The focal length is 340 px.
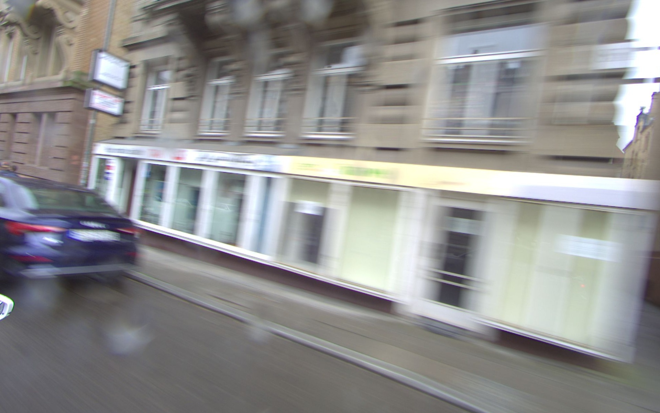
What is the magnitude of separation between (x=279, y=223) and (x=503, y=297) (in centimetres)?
375

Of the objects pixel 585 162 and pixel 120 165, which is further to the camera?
pixel 120 165

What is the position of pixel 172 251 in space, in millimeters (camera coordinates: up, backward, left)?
(-826, -8173, 3845)

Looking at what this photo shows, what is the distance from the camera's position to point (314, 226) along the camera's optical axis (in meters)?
7.08

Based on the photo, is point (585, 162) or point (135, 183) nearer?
point (585, 162)

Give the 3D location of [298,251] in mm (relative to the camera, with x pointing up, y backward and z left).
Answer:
(-700, -6840, 674)

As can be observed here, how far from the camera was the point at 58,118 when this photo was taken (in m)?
12.7

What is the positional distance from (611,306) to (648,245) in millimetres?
12672

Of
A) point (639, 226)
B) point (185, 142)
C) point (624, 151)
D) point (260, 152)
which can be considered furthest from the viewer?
point (185, 142)

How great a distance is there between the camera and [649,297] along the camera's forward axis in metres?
11.8

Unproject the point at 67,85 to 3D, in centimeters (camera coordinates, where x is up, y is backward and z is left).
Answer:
(424, -1146, 893)

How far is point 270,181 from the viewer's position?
669cm

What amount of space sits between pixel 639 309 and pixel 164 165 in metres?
13.9

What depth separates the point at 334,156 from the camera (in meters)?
6.27

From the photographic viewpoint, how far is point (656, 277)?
11.4 meters

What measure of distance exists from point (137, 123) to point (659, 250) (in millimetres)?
17392

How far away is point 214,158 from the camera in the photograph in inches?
283

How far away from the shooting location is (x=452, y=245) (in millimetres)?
9627

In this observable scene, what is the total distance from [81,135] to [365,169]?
11685 mm

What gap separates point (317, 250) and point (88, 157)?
10.00 m

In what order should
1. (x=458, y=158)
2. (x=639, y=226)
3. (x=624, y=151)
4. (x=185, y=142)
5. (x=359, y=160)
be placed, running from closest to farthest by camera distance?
(x=639, y=226), (x=624, y=151), (x=458, y=158), (x=359, y=160), (x=185, y=142)

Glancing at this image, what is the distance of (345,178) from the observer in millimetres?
5540

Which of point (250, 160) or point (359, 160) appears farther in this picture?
point (250, 160)
